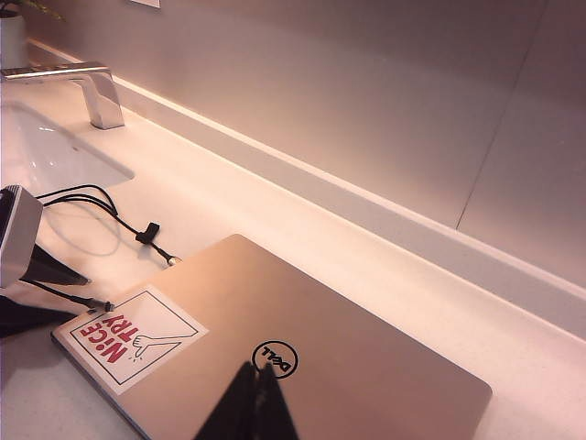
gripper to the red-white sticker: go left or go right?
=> Left for the red-white sticker.
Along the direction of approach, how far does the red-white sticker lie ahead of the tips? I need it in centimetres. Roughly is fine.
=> Something like 19 cm.
